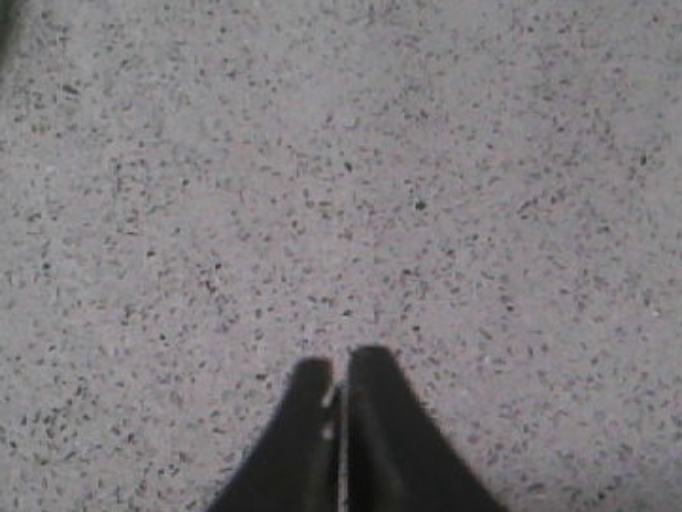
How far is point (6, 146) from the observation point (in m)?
0.300

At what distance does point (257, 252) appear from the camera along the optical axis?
0.279m

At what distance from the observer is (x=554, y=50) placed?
1.053ft

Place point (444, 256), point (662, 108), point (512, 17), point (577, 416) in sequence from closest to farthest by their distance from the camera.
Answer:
point (577, 416), point (444, 256), point (662, 108), point (512, 17)

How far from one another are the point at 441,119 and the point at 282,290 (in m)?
0.081

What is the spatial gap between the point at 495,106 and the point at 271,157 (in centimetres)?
7.7

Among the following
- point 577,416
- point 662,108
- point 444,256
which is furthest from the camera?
point 662,108

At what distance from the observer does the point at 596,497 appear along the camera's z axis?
241 millimetres

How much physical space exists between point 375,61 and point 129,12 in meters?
0.092

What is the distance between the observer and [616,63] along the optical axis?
0.318 meters

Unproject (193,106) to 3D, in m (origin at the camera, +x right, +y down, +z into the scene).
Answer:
(-0.049, -0.050, 0.308)

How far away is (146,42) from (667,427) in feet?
0.686

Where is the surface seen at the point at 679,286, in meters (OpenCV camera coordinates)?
(0.098, 0.008, 0.272)

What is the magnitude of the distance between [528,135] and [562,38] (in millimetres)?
47

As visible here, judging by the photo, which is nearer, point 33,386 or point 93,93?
point 33,386

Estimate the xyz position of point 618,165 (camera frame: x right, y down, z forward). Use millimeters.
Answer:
(88, -29, 295)

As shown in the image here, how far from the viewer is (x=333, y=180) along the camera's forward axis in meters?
0.292

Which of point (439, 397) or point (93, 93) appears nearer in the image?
point (439, 397)

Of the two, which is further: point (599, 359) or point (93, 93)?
point (93, 93)

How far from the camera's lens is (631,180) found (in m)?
0.292

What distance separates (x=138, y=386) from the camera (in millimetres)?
257

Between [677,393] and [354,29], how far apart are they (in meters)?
0.162

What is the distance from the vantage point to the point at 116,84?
0.314 metres
